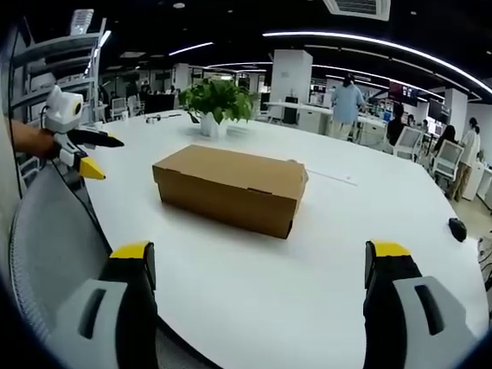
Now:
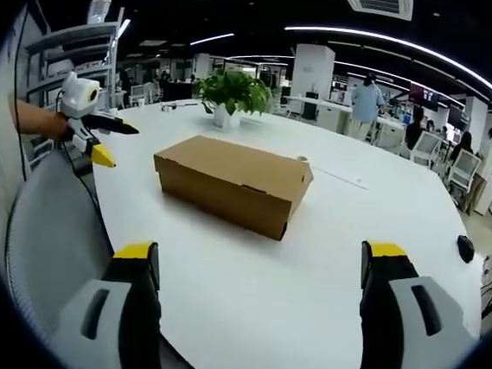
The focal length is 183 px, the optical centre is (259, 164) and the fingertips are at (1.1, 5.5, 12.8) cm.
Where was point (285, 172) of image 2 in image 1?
[286, 174]
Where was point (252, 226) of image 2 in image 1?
[257, 228]
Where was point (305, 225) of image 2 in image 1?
[307, 223]
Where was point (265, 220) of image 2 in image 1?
[269, 221]
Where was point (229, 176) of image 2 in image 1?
[232, 181]
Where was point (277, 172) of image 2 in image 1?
[278, 174]
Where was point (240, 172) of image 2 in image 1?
[242, 177]
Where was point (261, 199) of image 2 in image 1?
[264, 201]
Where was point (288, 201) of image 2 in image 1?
[294, 200]
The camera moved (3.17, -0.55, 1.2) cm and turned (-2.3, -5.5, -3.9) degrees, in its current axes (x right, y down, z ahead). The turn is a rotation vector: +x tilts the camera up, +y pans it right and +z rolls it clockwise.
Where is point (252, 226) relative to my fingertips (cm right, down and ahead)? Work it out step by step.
Same point in image 1: (257, 228)
Lens distortion: small
With the camera's turn undone = (257, 228) rotated by (2.3, 5.5, 3.9) degrees = (270, 220)
Shift in x = 270 - 252 = 18 px
Pixels from centre = 270 - 259 = 11 px
Depth = (focal length * move right - pixels from centre * move ahead) / shift = (183 * 3.17 - 11 * 1.2) / 18 = (580.11 - 13.2) / 18 = 566.91 / 18 = 31.5 cm
Right of the camera ≈ -1.4 cm
Down from the camera ≈ 11.3 cm
Offset = (right, down, depth) - fingertips = (-1.4, 11.3, 31.5) - (1.1, 5.5, 12.8) = (-2.5, 5.8, 18.7) cm
Would the fingertips close on that exact spot? no
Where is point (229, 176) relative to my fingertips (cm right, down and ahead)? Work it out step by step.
Same point in image 1: (232, 181)
Lens distortion: small
With the camera's turn undone = (232, 181) rotated by (2.3, 5.5, 3.9) degrees = (249, 172)
Shift in x = 249 - 229 = 20 px
Pixels from centre = 249 - 259 = -10 px
Depth = (focal length * move right - pixels from centre * move ahead) / shift = (183 * 3.17 - (-10) * 1.2) / 20 = (580.11 - (-12)) / 20 = 592.11 / 20 = 29.6 cm
Right of the camera = (x - centre x) * depth / focal length = (229 - 259) * 29.6 / 183 = -4.9 cm
Down from the camera = (y - centre y) * depth / focal length = (176 - 164) * 29.6 / 183 = 1.9 cm
Offset = (right, down, depth) - fingertips = (-4.9, 1.9, 29.6) - (1.1, 5.5, 12.8) = (-6.0, -3.6, 16.8) cm
Would the fingertips close on that exact spot? no
